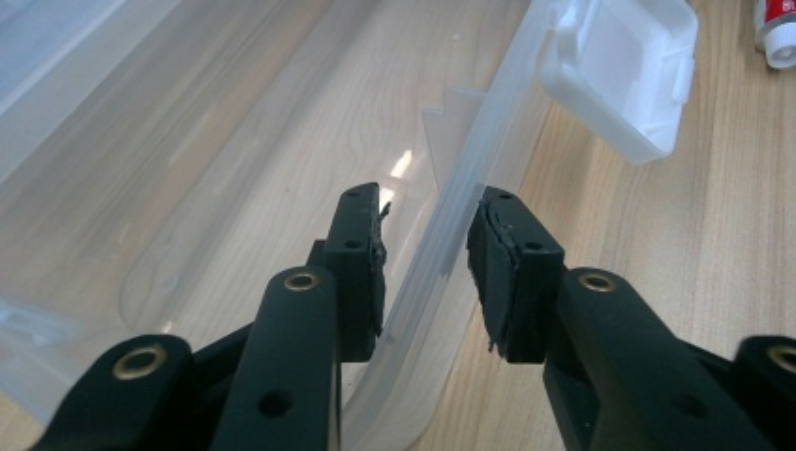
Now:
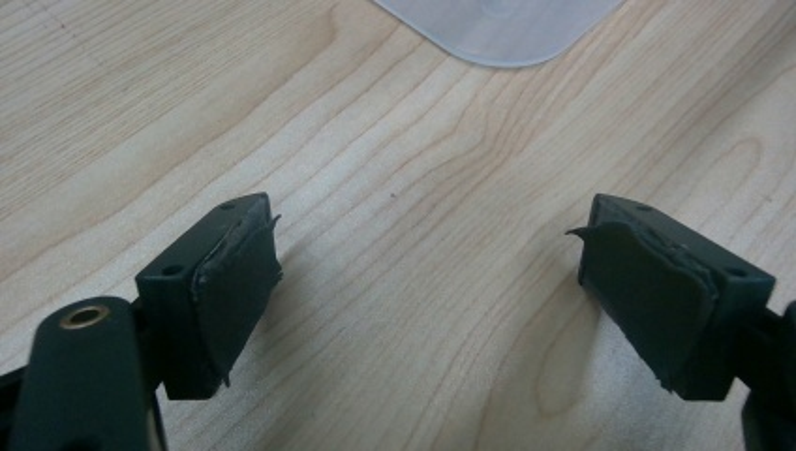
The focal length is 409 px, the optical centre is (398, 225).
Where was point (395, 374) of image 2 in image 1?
out of view
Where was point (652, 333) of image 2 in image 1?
on the gripper
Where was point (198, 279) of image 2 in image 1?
on the gripper
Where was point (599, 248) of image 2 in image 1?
on the gripper
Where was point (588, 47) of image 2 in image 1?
[463, 397]
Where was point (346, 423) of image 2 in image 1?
out of view
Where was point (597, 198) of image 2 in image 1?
on the gripper
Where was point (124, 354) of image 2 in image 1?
on the gripper
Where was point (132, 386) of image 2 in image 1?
on the gripper
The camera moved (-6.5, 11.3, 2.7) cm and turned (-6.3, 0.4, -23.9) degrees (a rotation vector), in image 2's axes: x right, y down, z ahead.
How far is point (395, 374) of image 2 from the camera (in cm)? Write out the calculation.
Same point in image 1: out of view, so can't triangulate
Estimated depth ≈ 9.2 cm
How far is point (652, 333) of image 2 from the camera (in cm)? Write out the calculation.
Same point in image 1: it moves with the camera, so can't triangulate
Estimated depth ≈ 7.1 cm
